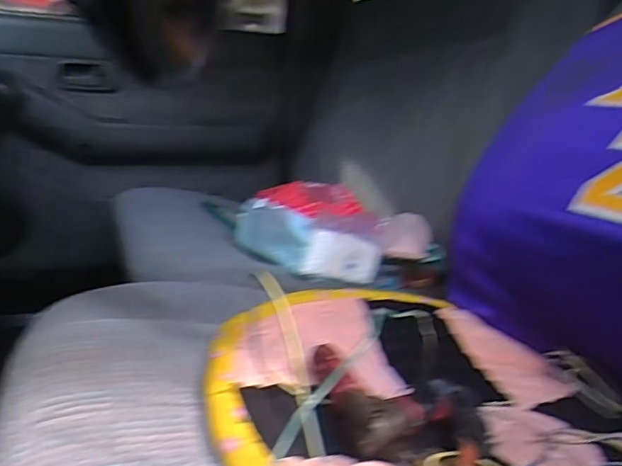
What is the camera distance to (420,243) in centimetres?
77.6

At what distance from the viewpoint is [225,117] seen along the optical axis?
4.396 ft

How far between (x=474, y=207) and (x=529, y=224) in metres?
0.084

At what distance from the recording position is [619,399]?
0.445 m

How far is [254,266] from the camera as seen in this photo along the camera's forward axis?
0.692 meters

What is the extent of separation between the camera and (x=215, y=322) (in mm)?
437

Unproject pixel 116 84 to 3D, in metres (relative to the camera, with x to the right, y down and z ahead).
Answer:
(-0.438, -0.335, 1.225)

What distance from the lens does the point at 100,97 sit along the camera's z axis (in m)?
1.219

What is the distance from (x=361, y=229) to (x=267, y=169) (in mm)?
781

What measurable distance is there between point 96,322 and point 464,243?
393 millimetres

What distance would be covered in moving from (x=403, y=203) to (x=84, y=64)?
2.498 ft

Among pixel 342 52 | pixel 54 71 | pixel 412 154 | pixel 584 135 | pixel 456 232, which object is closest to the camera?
pixel 584 135

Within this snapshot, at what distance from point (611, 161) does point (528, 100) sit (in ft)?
0.505

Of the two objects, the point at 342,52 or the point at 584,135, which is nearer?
the point at 584,135

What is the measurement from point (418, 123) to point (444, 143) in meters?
0.095

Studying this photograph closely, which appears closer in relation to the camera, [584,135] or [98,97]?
[584,135]

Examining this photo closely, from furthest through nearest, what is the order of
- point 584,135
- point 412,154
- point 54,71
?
point 54,71 > point 412,154 > point 584,135

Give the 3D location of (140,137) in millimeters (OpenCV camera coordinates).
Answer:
(-402, -226, 1279)

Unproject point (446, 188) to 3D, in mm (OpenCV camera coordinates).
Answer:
(208, -68, 836)

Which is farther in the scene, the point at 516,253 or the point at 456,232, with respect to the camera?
the point at 456,232

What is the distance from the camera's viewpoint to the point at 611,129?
1.649 ft

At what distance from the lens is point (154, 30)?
122.4cm

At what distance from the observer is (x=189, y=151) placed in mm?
1328
